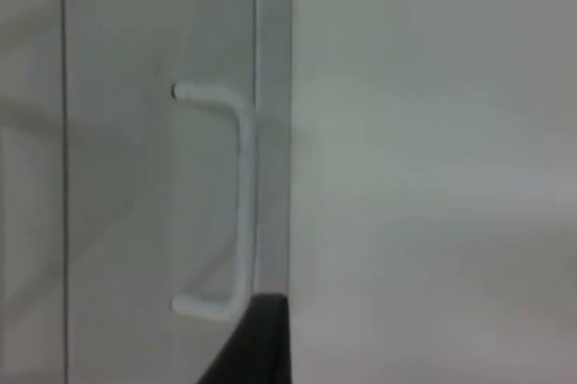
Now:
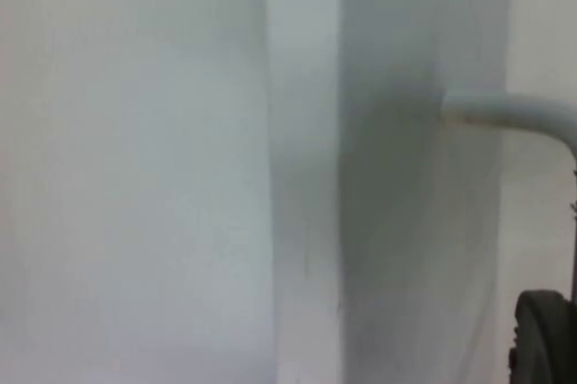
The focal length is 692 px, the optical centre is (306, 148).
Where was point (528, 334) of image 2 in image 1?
on the gripper
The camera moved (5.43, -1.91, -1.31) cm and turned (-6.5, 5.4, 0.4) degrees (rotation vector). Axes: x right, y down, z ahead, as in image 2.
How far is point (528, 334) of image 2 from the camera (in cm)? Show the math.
Same point in image 1: it moves with the camera, so can't triangulate
Estimated depth ≈ 11.0 cm
